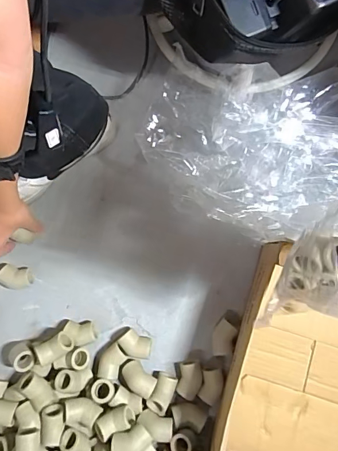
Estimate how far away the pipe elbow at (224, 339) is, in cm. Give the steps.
Endpoints: (225, 317), (213, 356)
Real size ≈ 5.7 cm
Size in the image = √((225 - 213)² + (356 - 317)²) = 41 px
Focal length ≈ 390 px
Distance from the camera = focal length × real size / size in the image = 390 × 5.7 / 41 = 54.2 cm
